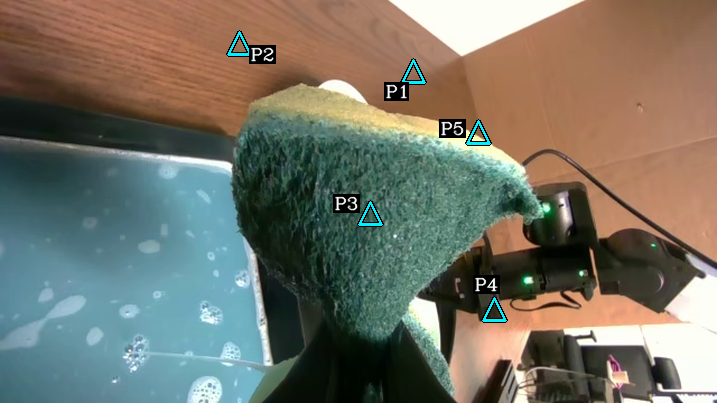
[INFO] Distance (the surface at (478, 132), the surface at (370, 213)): 1000 millimeters
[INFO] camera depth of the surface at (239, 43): 344 millimeters
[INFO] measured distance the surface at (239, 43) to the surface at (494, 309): 393 millimeters
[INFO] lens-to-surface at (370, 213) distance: 74 millimeters
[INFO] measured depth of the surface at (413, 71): 728 millimeters
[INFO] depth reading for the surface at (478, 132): 1001 millimeters
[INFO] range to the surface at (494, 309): 418 millimeters
